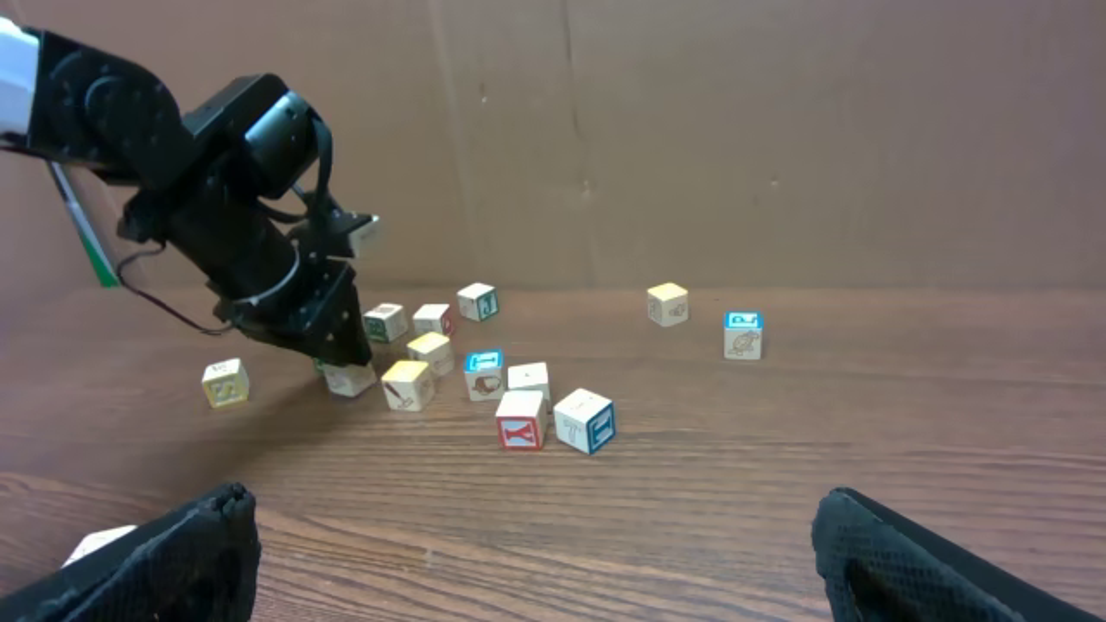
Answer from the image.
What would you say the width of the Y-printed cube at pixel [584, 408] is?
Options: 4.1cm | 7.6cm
4.1cm
